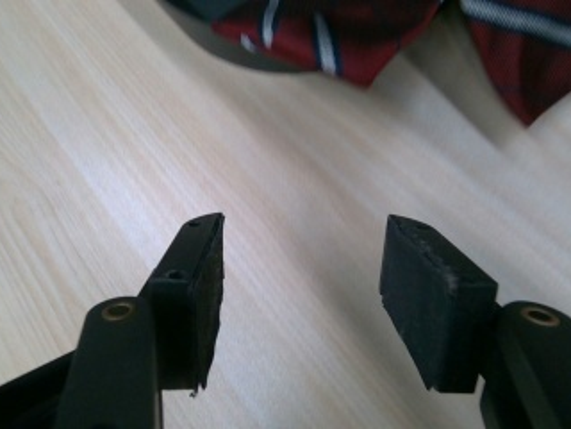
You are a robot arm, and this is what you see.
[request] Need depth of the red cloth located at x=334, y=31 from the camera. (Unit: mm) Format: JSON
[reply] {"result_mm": 114}
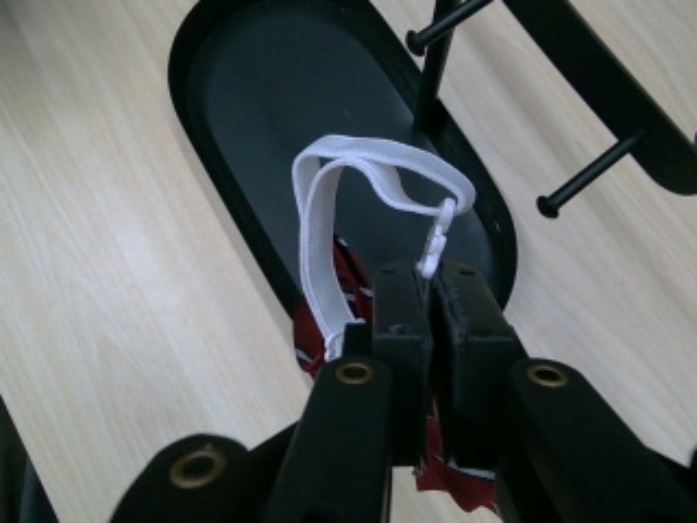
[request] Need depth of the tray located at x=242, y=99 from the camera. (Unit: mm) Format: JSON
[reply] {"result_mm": 346}
